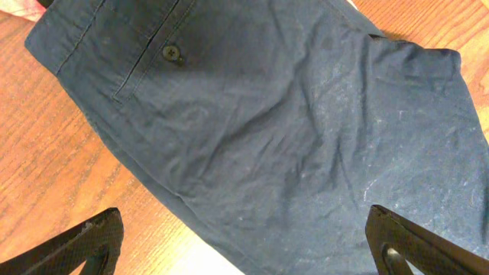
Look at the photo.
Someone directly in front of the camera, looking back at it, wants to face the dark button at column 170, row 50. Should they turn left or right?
Right.
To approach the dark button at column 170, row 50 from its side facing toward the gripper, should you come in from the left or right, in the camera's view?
Right.
